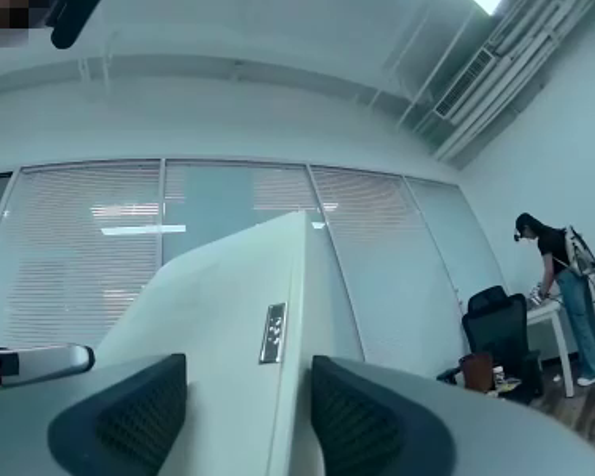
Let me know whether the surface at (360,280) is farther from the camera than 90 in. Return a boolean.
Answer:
false
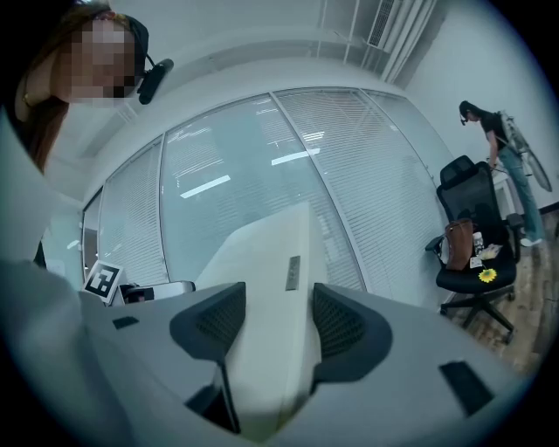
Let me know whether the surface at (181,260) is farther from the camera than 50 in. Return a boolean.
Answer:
false
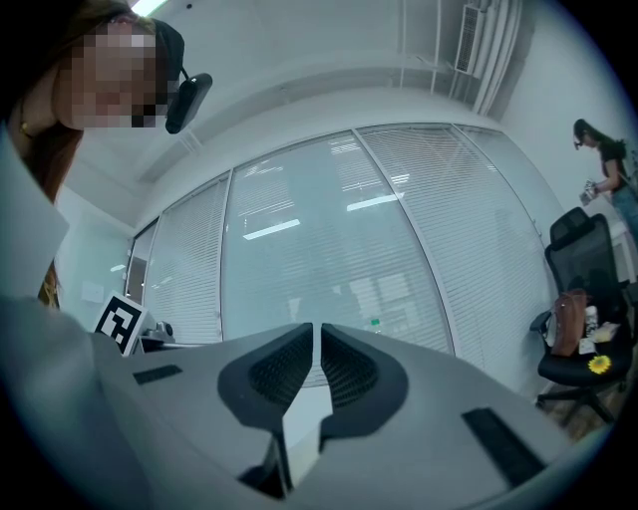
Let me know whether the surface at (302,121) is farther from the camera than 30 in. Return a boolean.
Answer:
true
